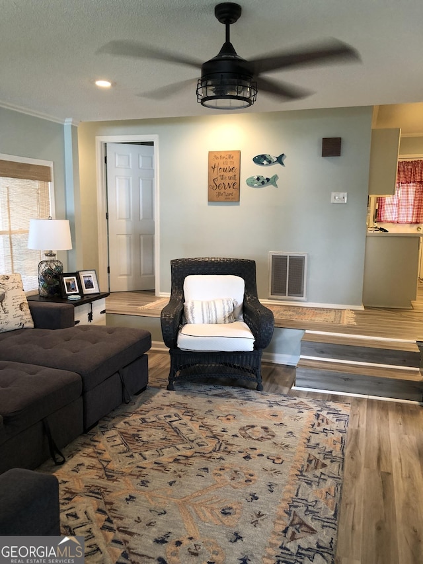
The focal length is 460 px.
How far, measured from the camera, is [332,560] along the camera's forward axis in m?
1.86

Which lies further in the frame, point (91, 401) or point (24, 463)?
point (91, 401)

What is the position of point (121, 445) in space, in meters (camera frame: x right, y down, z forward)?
(-0.53, 0.97, 2.73)

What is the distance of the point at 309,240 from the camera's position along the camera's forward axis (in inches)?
206

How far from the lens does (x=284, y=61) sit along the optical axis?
8.85 feet

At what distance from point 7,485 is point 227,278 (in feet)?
9.09

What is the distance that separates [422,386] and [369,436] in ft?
2.69

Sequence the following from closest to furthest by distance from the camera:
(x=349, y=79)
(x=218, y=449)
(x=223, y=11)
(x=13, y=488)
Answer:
(x=13, y=488) → (x=223, y=11) → (x=218, y=449) → (x=349, y=79)

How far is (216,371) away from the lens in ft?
12.2

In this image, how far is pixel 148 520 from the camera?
2074mm

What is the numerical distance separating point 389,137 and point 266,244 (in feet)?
5.79

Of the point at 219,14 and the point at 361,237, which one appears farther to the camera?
the point at 361,237

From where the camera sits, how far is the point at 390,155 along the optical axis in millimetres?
5023

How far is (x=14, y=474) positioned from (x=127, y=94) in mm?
3006

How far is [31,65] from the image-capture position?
3002 mm

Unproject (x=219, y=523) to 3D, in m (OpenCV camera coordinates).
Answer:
(0.03, 1.08, 2.07)

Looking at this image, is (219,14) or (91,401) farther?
(91,401)

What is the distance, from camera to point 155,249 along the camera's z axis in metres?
5.85

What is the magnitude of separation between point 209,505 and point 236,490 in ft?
0.59

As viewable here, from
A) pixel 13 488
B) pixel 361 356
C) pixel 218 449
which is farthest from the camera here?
pixel 361 356

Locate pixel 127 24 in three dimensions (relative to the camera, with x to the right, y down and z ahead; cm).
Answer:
(-42, -130, 231)

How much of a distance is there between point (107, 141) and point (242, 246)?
2.20 meters

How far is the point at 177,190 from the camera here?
564 cm
